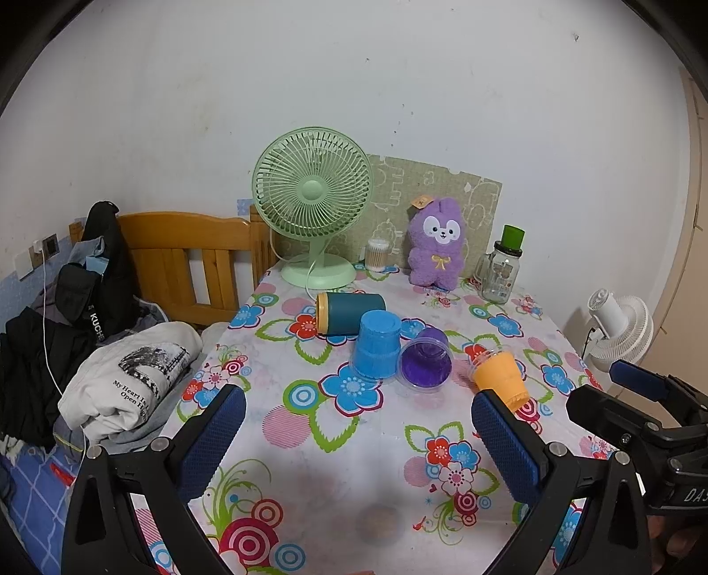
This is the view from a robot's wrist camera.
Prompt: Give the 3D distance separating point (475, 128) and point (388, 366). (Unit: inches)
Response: ~24.0 inches

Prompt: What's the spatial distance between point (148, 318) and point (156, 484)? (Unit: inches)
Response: ~37.4 inches

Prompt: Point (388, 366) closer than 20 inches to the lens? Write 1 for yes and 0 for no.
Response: 1

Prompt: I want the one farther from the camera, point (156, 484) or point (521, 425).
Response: Point (521, 425)

